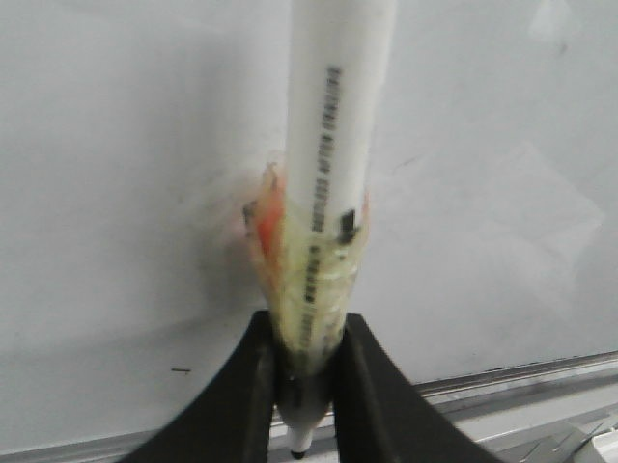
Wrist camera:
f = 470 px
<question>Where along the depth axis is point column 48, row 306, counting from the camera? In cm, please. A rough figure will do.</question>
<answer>The depth is 9 cm.</answer>
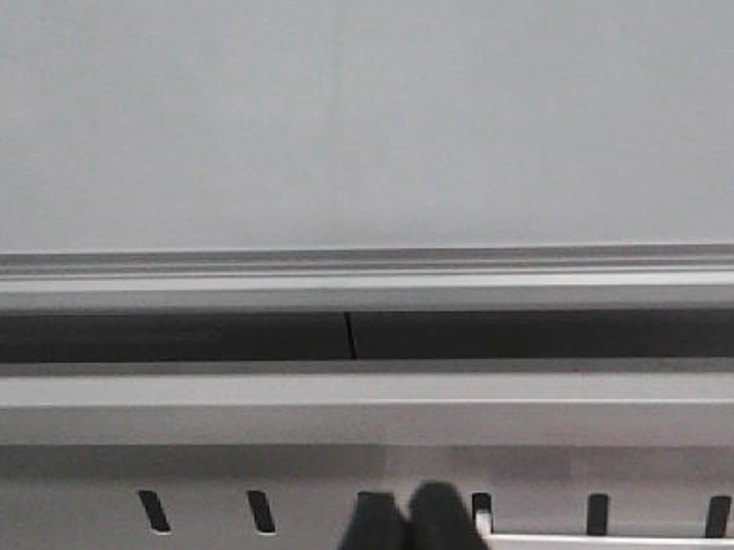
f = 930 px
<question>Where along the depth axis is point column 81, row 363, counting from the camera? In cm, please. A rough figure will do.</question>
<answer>The depth is 31 cm.</answer>
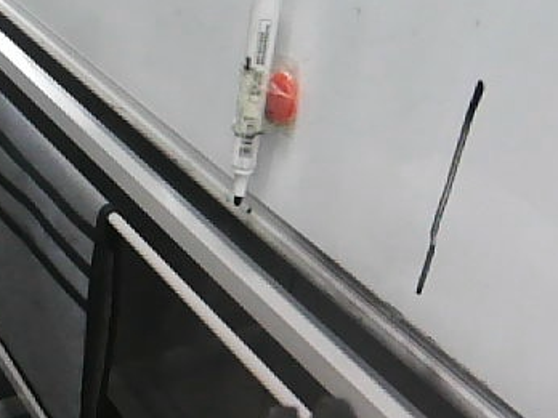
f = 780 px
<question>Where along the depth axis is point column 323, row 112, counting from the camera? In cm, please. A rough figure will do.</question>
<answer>The depth is 41 cm.</answer>
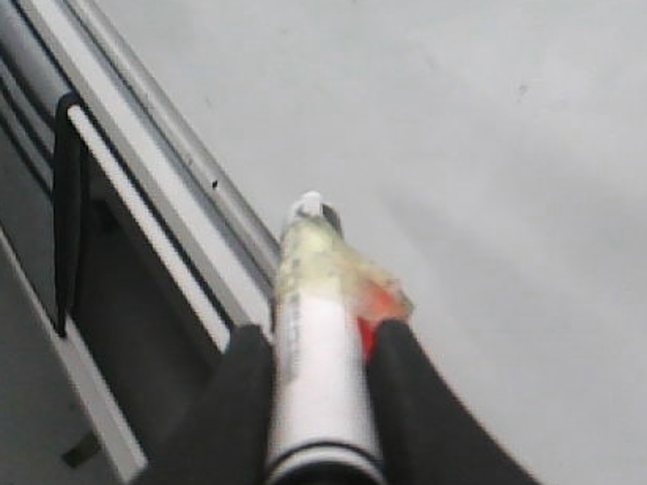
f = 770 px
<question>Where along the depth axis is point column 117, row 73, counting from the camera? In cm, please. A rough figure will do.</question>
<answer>The depth is 46 cm.</answer>
